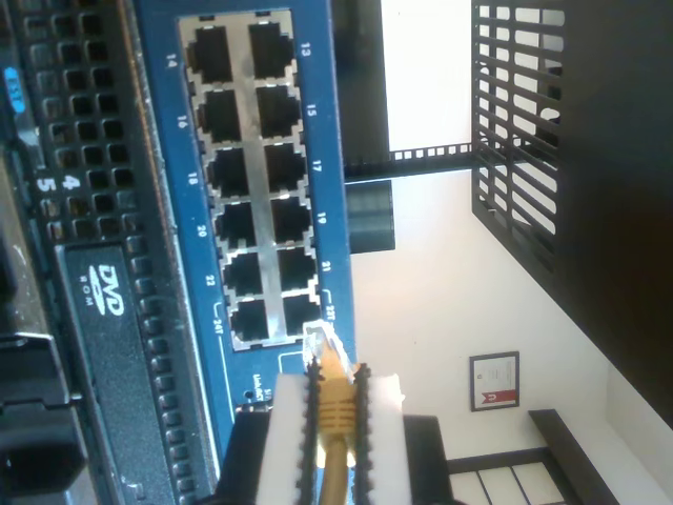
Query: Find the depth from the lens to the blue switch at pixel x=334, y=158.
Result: approx. 6.4 in
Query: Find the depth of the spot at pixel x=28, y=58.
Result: approx. 5.4 in
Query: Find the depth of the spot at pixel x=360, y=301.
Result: approx. 112.1 in
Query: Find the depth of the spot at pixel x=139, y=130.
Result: approx. 5.8 in
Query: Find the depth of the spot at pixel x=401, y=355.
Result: approx. 117.7 in
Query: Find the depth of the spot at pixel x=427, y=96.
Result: approx. 94.1 in
